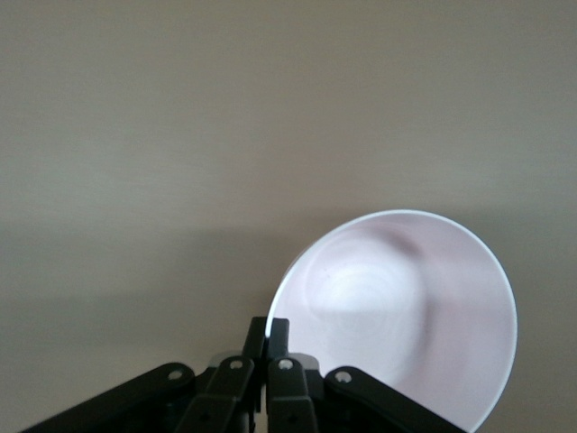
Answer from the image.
larger camera distance the pink bowl at (406, 316) or the point at (477, 23) = point at (477, 23)
measured depth of the point at (445, 48) (mm) = 299
Euclidean distance the pink bowl at (406, 316) to the point at (25, 27) (mm) = 351
the point at (500, 75) depth estimate (mm) = 304
the point at (377, 256) camera distance (mm) = 199
depth at the point at (525, 270) (mm) = 312
the point at (114, 275) observed depth (mm) = 285
the point at (500, 75) distance from the point at (114, 275) (mm) = 372
